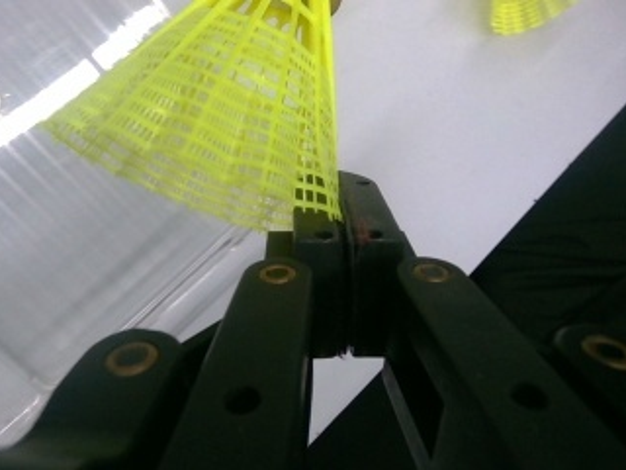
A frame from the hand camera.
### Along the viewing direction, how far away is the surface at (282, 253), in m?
around 0.095 m

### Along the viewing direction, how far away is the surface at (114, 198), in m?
around 0.214 m

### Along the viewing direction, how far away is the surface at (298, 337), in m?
around 0.064 m

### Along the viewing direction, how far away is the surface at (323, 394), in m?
around 0.243 m

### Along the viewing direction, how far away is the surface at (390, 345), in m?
around 0.090 m

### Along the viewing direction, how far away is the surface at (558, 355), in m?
around 0.063 m

